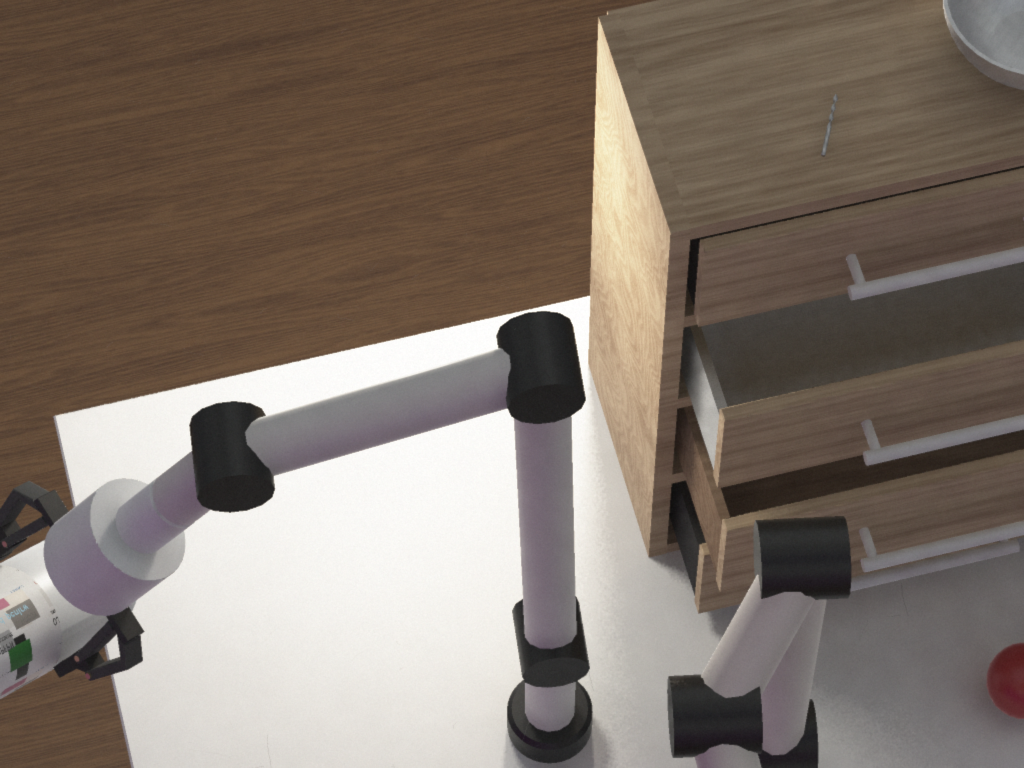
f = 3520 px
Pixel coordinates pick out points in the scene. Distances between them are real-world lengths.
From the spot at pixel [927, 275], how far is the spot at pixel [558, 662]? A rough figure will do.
As the crow flies, the spot at pixel [927, 275] to the spot at pixel [558, 662] is 42 cm.
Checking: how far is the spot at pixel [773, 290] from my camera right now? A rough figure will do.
Measured from the camera, the spot at pixel [773, 290] is 262 cm away.
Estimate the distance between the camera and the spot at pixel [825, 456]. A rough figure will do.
The distance from the camera to the spot at pixel [825, 456] is 271 cm.
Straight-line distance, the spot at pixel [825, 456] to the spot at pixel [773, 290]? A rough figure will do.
The Euclidean distance from the spot at pixel [825, 456] to the spot at pixel [773, 290] measures 16 cm.
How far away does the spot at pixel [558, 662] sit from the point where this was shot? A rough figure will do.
From where the picture was taken, the spot at pixel [558, 662] is about 273 cm away.
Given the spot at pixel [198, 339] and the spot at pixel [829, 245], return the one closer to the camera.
Of the spot at pixel [198, 339] and the spot at pixel [829, 245], the camera is closer to the spot at pixel [829, 245].
